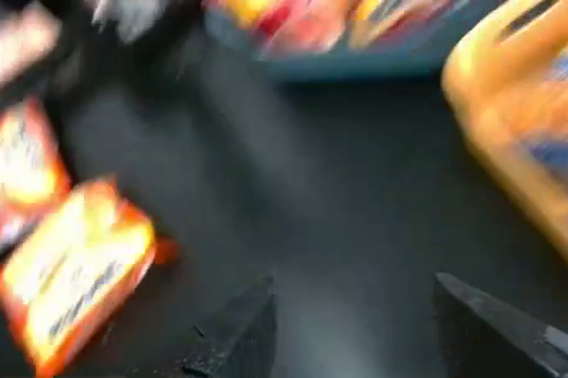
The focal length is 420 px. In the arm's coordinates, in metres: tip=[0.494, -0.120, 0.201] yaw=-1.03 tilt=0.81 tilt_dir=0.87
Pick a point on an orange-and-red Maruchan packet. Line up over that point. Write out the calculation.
Orange-and-red Maruchan packet: pixel (6, 178)
Going straight down, the gripper lands at: (431, 357)
Gap right in the image ≈ -0.360 m
Gap up in the image ≈ 0.158 m
Image right, in the arm's axes = (cos(yaw), sin(yaw)) = (cos(-1.03), sin(-1.03)) = (0.515, -0.857)
Image up, in the arm's axes = (-sin(yaw), cos(yaw)) = (0.857, 0.515)
Move = gap right × image right + gap up × image up = -0.360 × (0.515, -0.857) + 0.158 × (0.857, 0.515) = (-0.050, 0.390) m
Target = tip + move = (0.494, -0.120) + (-0.050, 0.390) = (0.444, 0.270) m
Length of the move = √((-0.050)² + 0.390²) = 0.393 m
Lined up before moving (within 0.02 m)? 0.393 ≥ 0.02, so no
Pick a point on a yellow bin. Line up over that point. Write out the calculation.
Yellow bin: pixel (493, 57)
Going straight down, the gripper lands at: (431, 357)
Gap right in the image ≈ 0.060 m
Gap up in the image ≈ 0.175 m
Image right, in the arm's axes = (cos(yaw), sin(yaw)) = (cos(-1.03), sin(-1.03)) = (0.515, -0.857)
Image up, in the arm's axes = (-sin(yaw), cos(yaw)) = (0.857, 0.515)
Move = gap right × image right + gap up × image up = 0.060 × (0.515, -0.857) + 0.175 × (0.857, 0.515) = (0.181, 0.039) m
Target = tip + move = (0.494, -0.120) + (0.181, 0.039) = (0.675, -0.081) m
Length of the move = √(0.181² + 0.039²) = 0.185 m
Lined up before moving (within 0.02 m)? 0.185 ≥ 0.02, so no
